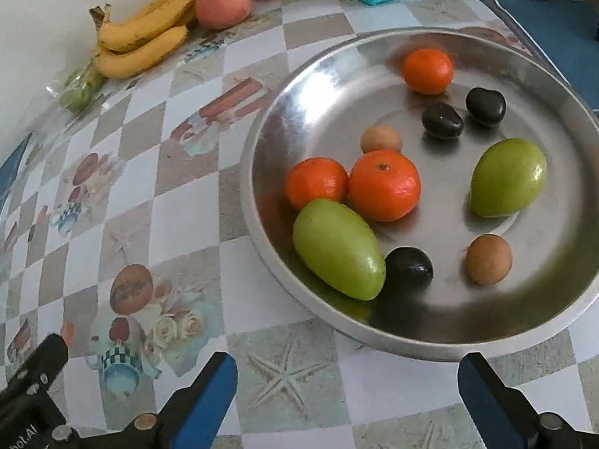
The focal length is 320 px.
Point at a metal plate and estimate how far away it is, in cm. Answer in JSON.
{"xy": [565, 240], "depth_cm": 15.9}
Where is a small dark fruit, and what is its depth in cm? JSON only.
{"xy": [440, 120], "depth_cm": 17.9}
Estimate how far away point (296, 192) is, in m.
0.172
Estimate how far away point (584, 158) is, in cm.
15.6
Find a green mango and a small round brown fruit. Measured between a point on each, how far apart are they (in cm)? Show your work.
Green mango: at (333, 240), depth ≈ 14.7 cm
Small round brown fruit: at (490, 252), depth ≈ 15.1 cm
Difference in the image plane ≈ 7.9 cm
Depth difference = 15.1 − 14.7 = 0.4 cm
Distance = √(difference in the image plane² + depth difference²) = √(7.9² + 0.4²) = 7.9 cm
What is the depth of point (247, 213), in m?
0.167
